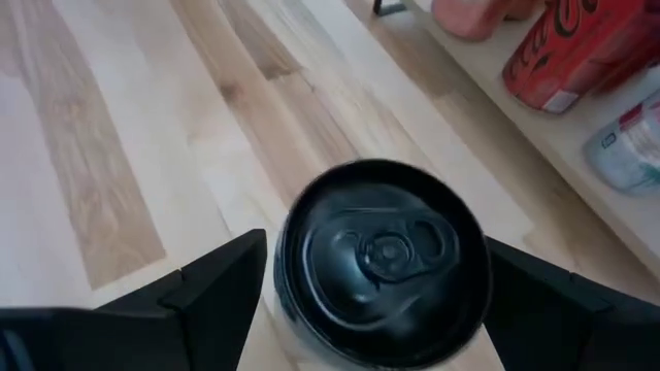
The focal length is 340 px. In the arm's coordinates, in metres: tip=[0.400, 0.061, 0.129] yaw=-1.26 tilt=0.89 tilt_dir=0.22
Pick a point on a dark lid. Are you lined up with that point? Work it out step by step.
Dark lid: at (384, 246)
Going straight down, the gripper lands at: (366, 244)
Offset right in the image ≈ 0.002 m
Offset up in the image ≈ -0.007 m
Image right, in the arm's axes = (cos(yaw), sin(yaw)) = (cos(-1.26), sin(-1.26)) = (0.306, -0.952)
Image up, in the arm's axes = (-sin(yaw), cos(yaw)) = (0.952, 0.306)
Move = offset right * image right + offset up * image up = 0.002 * (0.306, -0.952) + (-0.007) * (0.952, 0.306) = (-0.006, -0.004) m
Goal = tip + move = (0.400, 0.061) + (-0.006, -0.004) = (0.394, 0.057) m
Length of the move = sqrt((-0.006)^2 + (-0.004)^2) = 0.007 m
Lined up (within 0.02 m)? 0.007 < 0.02, so yes
